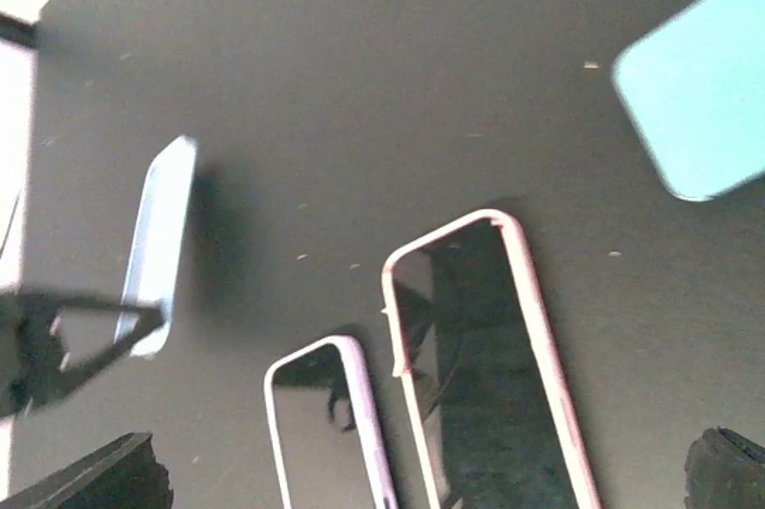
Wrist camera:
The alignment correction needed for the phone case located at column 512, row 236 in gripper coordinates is 3.9 cm to the right and 2.2 cm down.
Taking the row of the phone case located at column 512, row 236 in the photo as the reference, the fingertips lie below it.
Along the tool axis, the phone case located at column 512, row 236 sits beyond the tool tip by 15.3 cm.
